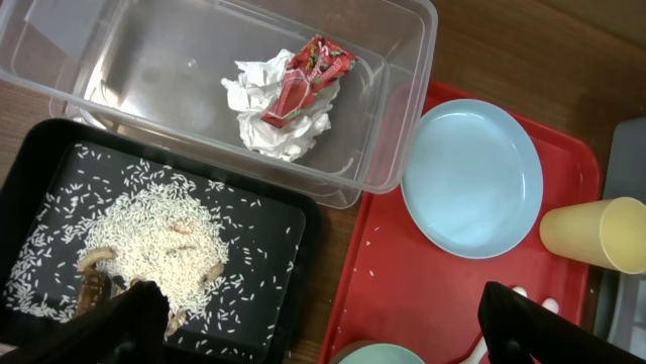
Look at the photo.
If you stood behind the camera looking the way it points, which hand would be on the side of the black tray @ [64, 146]: right or left? -> left
If the camera wanted to lean toward the black tray @ [64, 146], which way would it lean, left or right? -> left
